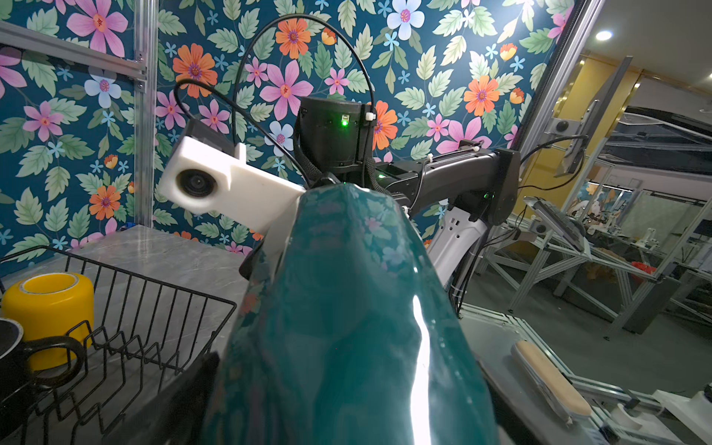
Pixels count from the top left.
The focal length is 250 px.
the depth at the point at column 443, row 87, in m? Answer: The camera is 0.645 metres from the point at column 443, row 87.
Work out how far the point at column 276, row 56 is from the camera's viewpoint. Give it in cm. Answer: 64.4 centimetres from the camera.
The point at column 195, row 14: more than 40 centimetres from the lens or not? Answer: yes
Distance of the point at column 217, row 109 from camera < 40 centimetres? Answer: no
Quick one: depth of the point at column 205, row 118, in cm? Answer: The depth is 69.8 centimetres.
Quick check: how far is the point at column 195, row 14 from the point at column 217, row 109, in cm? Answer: Estimated: 20.9 centimetres.
